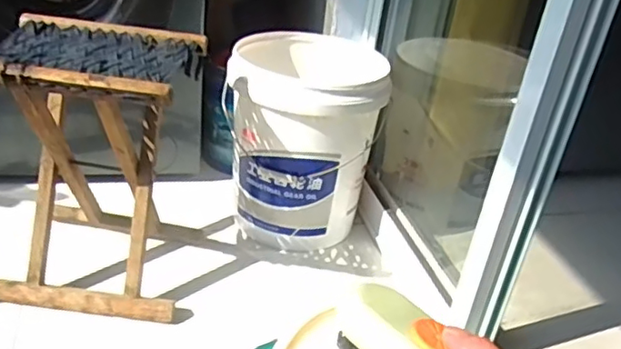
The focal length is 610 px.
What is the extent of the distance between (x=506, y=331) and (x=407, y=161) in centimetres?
38.9

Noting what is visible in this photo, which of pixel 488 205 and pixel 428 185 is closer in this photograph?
pixel 488 205

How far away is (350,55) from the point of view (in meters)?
1.283

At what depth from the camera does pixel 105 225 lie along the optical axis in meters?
1.227

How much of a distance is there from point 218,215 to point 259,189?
144mm

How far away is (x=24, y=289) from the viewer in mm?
1014

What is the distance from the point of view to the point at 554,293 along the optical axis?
1.186 metres

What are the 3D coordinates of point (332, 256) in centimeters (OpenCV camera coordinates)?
(4.5, 16.9, 125.0)

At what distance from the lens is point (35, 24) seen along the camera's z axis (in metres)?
1.023

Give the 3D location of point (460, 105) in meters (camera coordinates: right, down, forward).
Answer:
(0.312, -0.143, 1.277)

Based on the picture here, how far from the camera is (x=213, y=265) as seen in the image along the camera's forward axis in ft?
3.867

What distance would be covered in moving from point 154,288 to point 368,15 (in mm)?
710

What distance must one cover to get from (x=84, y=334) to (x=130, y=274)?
0.391 feet

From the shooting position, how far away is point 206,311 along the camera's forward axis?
104.0 cm

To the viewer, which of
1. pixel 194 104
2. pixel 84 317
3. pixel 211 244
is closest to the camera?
pixel 84 317

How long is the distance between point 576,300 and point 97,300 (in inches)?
35.19

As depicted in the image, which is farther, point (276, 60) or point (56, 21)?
point (276, 60)

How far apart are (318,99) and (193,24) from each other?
34.2 centimetres

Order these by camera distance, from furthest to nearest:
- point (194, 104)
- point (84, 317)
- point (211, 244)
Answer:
point (194, 104), point (211, 244), point (84, 317)

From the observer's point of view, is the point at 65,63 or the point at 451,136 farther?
the point at 451,136

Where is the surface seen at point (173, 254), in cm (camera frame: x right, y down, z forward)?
(-26.4, 15.3, 116.9)

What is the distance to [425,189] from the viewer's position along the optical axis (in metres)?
1.291

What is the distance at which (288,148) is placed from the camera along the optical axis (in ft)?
3.702
